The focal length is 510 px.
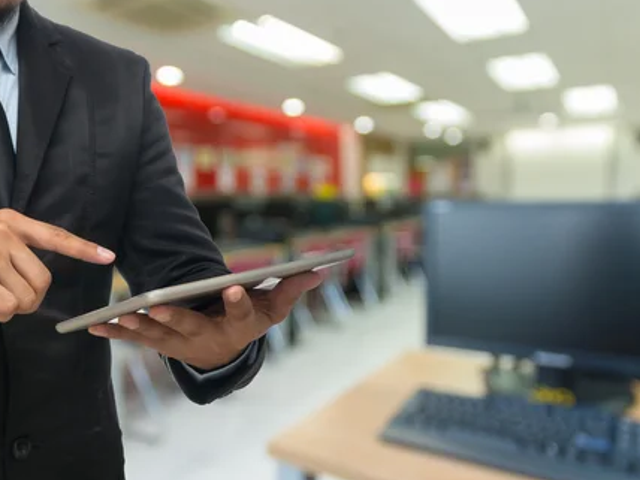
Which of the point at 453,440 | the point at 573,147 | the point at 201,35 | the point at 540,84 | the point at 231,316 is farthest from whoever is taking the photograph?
the point at 573,147

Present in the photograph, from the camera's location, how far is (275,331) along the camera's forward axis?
391cm

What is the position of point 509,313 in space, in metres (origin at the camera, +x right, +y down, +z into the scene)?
(0.43, 0.17, 1.21)

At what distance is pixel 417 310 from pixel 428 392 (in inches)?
178

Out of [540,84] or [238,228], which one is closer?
[540,84]

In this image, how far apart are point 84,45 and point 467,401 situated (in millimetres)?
961

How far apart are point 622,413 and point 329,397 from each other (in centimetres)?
216

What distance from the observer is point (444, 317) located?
1.26 m

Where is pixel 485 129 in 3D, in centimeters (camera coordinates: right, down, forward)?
(109, -74, 349)

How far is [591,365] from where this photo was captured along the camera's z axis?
114 centimetres

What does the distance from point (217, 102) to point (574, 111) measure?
1.87 meters

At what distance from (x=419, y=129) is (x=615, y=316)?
9.87 ft

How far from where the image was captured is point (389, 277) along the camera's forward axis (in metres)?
6.76

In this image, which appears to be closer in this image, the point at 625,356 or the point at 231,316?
the point at 231,316

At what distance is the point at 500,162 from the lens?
32.5 feet

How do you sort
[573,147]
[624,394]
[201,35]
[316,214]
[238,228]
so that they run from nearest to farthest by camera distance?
[201,35] < [624,394] < [238,228] < [316,214] < [573,147]

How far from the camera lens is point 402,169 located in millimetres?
10303

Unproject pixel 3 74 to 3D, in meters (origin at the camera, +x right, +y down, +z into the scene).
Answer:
(-0.39, -0.20, 0.59)

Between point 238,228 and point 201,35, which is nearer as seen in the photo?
point 201,35

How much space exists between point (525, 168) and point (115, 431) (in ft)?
31.1

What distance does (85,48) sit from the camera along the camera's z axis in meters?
0.65

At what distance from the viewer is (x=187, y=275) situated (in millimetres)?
649

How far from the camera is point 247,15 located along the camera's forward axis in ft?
2.47
